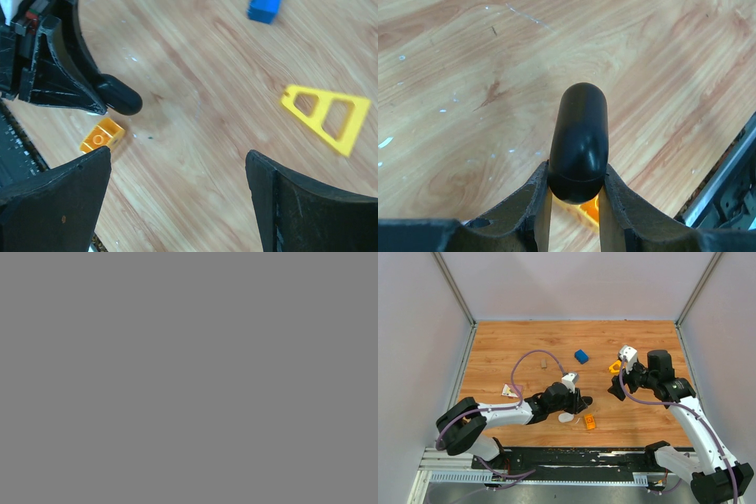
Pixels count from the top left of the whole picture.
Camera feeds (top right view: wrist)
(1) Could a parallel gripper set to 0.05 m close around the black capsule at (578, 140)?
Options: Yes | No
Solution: Yes
